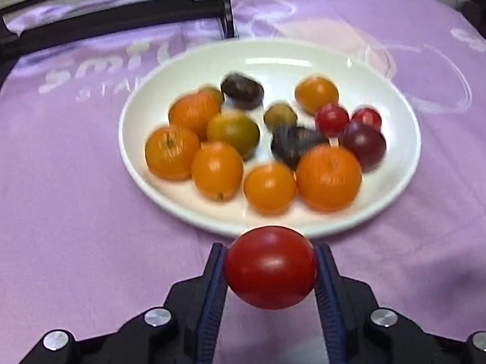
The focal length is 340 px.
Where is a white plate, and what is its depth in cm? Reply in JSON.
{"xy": [278, 64], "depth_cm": 36.2}
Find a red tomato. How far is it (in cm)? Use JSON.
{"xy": [269, 269], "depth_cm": 10.1}
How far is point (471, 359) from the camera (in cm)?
5.9
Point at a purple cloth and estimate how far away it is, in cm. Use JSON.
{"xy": [17, 229], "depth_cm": 22.1}
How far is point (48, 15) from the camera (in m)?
0.46
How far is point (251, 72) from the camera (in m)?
0.36
